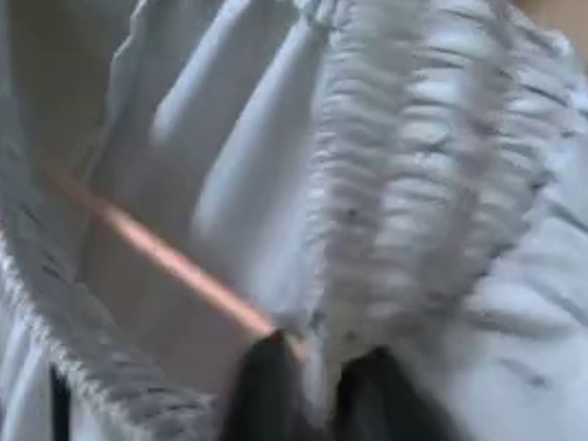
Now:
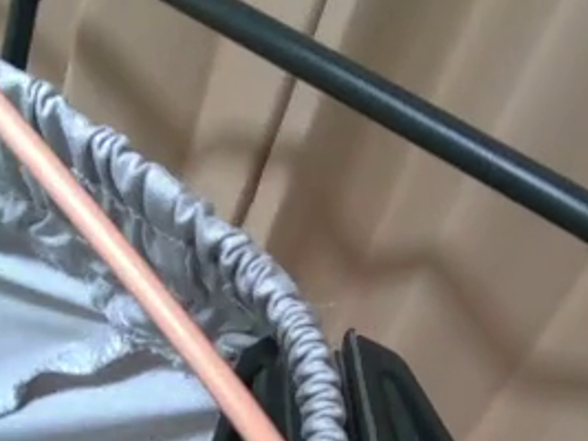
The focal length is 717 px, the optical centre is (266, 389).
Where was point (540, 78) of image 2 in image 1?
out of view
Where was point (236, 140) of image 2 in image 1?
out of view
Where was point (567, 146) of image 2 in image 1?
out of view
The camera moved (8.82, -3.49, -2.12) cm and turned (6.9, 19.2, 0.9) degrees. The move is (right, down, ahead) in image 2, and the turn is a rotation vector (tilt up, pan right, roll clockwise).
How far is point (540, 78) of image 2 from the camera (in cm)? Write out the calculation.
In image 1: out of view, so can't triangulate
Depth ≈ 45.0 cm
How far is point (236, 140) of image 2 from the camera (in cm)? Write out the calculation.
In image 1: out of view, so can't triangulate
Depth ≈ 56.3 cm
